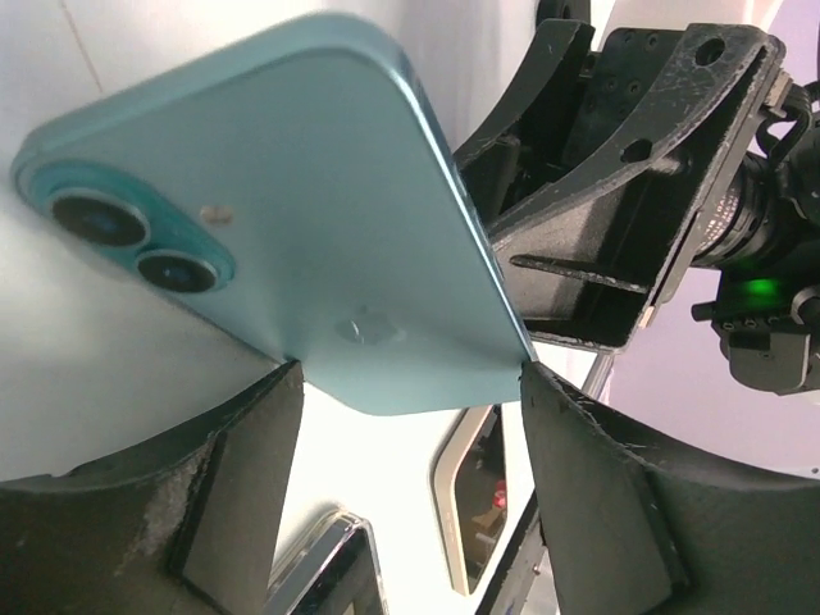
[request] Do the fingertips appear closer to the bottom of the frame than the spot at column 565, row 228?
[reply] yes
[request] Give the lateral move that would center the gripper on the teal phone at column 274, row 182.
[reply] 20 millimetres left
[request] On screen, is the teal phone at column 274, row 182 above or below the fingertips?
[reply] above
